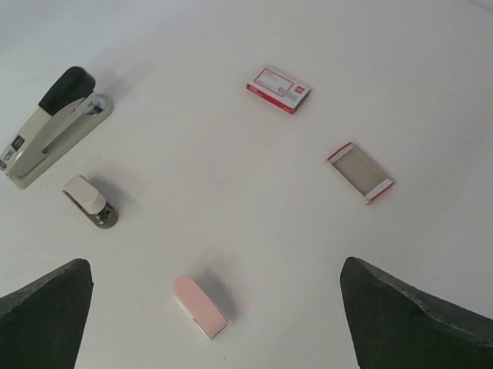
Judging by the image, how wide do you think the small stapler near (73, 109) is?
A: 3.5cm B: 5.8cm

B

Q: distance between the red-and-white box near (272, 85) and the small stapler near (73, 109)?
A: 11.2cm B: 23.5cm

B

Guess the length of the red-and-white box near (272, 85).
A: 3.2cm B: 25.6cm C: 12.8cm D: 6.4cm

D

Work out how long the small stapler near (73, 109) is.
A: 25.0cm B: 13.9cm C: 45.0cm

B

